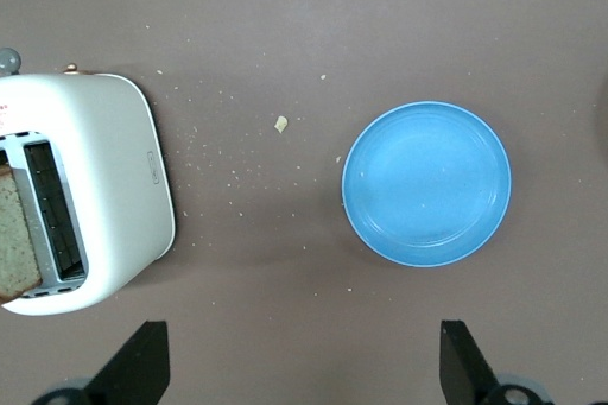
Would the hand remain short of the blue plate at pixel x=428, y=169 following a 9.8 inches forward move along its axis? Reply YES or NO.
YES
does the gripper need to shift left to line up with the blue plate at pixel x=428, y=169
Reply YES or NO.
NO
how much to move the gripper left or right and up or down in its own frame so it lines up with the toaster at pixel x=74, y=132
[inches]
Left 8.6 inches and up 2.4 inches
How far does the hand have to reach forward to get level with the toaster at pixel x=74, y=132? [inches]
About 9.5 inches
